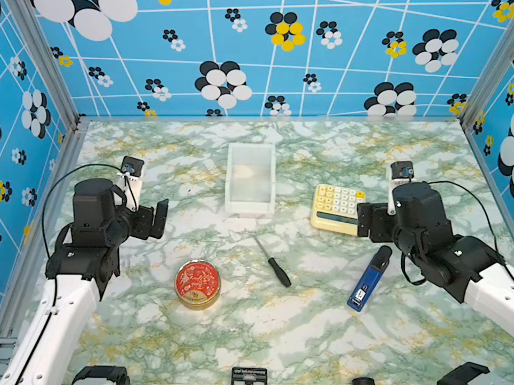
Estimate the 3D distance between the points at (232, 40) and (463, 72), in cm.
63.7
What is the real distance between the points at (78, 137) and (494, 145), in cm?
118.5
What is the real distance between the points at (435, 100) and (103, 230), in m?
1.01
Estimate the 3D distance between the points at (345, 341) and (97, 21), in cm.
92.8
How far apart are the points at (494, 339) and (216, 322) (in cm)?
56.1
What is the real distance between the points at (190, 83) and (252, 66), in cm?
18.5
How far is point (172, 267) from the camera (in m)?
0.94
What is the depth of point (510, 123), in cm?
107.0
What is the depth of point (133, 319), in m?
0.86
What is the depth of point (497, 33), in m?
1.03
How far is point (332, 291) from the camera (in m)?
0.90
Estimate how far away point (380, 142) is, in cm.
116.6
